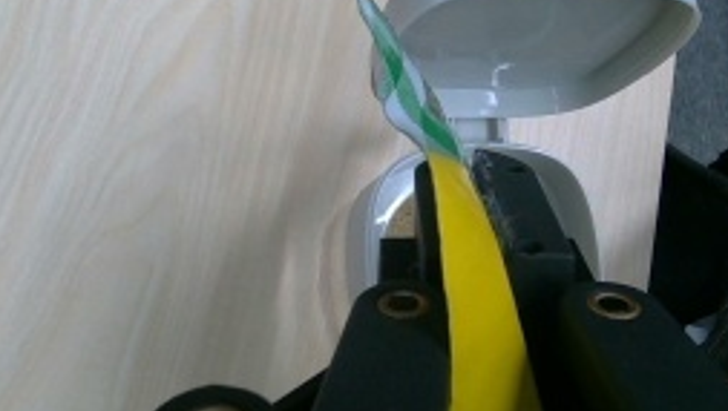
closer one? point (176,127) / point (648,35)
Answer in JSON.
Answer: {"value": "point (648,35)"}
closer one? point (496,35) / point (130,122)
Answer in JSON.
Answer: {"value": "point (496,35)"}
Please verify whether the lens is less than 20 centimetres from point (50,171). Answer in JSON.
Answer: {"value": false}
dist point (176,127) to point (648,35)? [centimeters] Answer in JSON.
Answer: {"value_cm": 20.3}
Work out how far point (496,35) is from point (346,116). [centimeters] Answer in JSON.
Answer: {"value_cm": 14.4}
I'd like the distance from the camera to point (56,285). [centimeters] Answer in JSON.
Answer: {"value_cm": 26.6}
